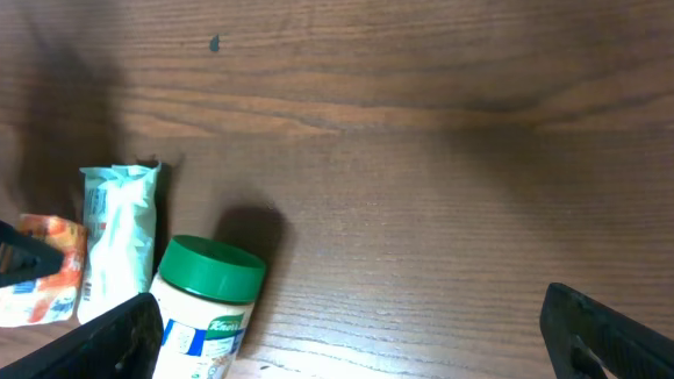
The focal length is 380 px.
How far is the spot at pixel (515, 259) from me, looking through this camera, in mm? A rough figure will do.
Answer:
248 millimetres
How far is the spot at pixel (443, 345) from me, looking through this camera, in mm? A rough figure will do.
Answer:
250 millimetres
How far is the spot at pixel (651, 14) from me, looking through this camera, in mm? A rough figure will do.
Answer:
250 millimetres
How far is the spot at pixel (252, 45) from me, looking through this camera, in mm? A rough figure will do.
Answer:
317 millimetres
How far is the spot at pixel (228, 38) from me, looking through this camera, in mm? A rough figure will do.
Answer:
324 millimetres
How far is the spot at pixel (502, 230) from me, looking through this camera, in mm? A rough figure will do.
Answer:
252 millimetres
